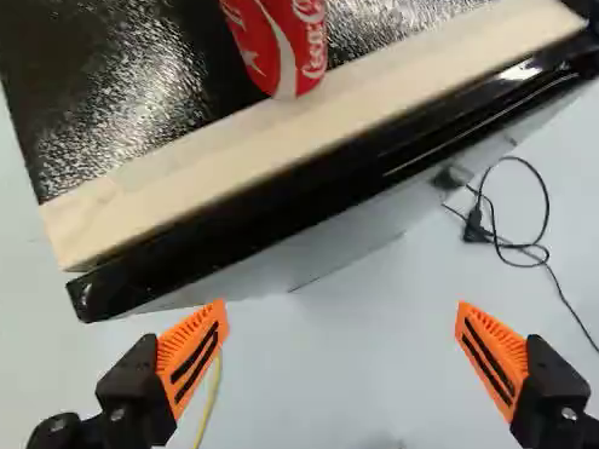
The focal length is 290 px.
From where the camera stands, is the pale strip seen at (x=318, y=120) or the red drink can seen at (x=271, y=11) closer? red drink can
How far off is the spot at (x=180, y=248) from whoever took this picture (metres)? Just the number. 0.218
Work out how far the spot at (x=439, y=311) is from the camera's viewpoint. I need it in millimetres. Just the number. 906
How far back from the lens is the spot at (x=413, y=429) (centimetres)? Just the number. 83.0
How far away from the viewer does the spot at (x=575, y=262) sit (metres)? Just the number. 0.890
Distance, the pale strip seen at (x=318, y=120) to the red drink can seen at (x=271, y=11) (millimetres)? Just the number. 72
